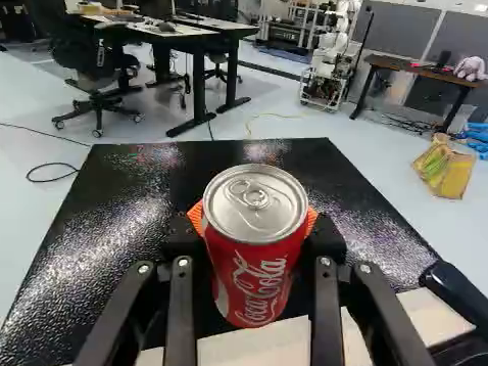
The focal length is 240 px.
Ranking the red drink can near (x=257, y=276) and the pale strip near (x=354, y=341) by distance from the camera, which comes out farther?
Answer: The pale strip.
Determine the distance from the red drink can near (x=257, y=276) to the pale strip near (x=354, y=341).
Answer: 6.3 inches.
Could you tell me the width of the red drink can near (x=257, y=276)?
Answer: 2.0 inches.
